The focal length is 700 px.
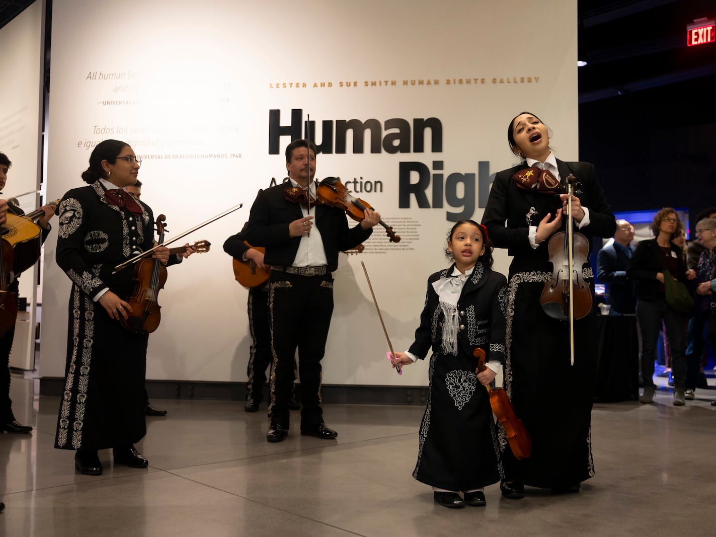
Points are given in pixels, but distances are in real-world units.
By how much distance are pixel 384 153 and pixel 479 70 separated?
3.20ft

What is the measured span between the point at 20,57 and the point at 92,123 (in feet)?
6.64

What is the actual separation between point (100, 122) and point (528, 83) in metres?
3.53

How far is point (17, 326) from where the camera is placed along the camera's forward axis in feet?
24.6

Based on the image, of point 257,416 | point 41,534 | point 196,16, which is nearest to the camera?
point 41,534

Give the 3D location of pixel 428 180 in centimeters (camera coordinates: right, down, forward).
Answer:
(56, -69, 548)

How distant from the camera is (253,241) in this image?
13.9 ft

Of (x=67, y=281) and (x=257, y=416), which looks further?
(x=67, y=281)

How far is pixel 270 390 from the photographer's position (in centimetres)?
414

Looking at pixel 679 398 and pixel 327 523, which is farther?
pixel 679 398

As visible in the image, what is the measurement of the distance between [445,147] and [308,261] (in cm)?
187

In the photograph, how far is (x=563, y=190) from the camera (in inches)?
118

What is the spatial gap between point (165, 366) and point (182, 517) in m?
3.34

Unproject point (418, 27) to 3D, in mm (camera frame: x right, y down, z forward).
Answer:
(483, -1904, 5526)

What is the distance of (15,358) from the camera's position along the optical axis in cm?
773

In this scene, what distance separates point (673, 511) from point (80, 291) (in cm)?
271

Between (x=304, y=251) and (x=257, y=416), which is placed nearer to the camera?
(x=304, y=251)

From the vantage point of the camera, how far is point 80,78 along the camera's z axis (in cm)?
598

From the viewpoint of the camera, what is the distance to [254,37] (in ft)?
18.7

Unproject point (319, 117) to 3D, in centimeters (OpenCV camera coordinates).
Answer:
(-31, -122, 564)

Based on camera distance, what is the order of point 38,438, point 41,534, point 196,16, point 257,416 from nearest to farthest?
point 41,534
point 38,438
point 257,416
point 196,16

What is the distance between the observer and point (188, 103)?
19.0 ft

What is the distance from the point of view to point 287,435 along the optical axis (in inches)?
165
